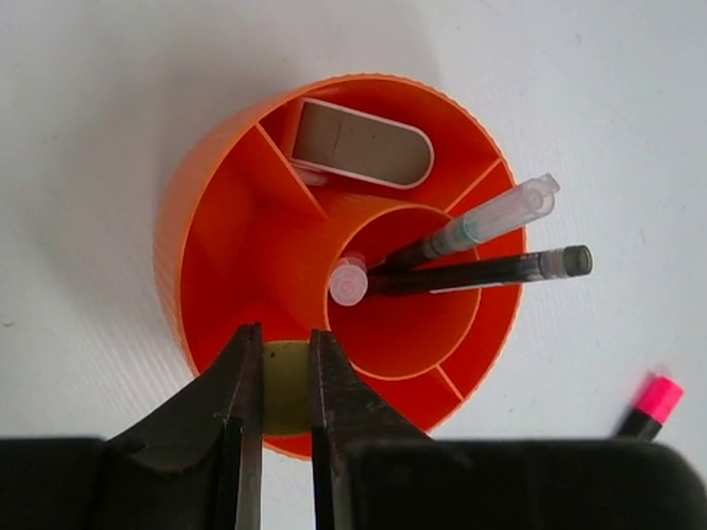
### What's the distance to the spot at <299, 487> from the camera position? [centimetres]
32.5 centimetres.

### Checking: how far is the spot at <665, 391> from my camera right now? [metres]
0.440 metres.

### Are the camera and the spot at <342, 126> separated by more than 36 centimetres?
No.

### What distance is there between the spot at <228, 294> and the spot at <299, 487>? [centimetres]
13.1 centimetres.

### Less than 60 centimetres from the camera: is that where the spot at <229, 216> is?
Yes.

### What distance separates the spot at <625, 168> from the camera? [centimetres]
39.2 centimetres.

